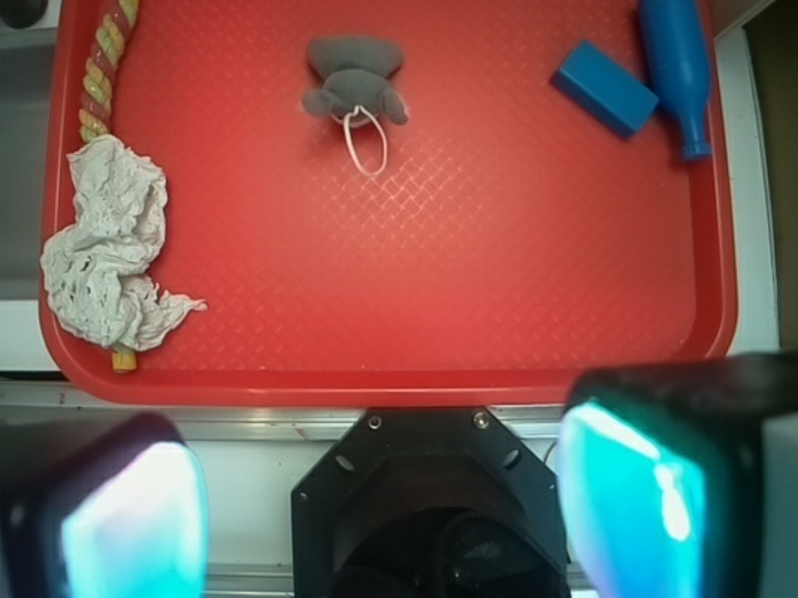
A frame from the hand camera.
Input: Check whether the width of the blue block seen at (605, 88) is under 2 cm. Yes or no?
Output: no
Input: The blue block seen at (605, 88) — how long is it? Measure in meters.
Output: 0.065 m
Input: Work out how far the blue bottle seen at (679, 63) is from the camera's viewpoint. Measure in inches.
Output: 11.6 in
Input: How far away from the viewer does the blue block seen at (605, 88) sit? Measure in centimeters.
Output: 30.6 cm
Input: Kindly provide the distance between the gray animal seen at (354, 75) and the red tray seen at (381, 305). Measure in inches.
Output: 5.5 in
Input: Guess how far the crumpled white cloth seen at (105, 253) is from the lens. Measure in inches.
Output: 11.2 in
